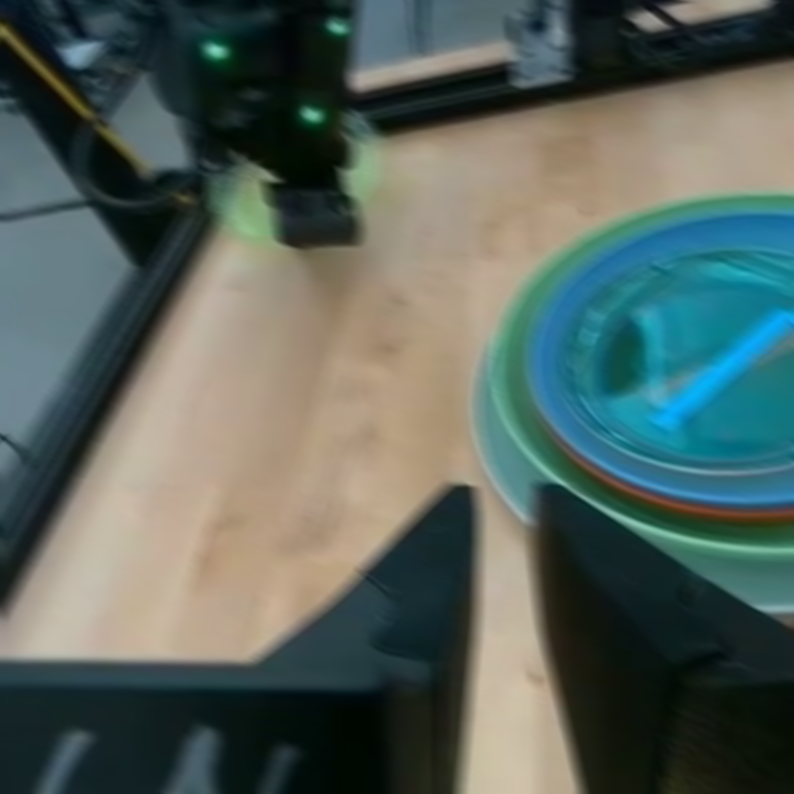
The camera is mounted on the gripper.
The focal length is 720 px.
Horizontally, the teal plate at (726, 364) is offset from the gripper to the right.
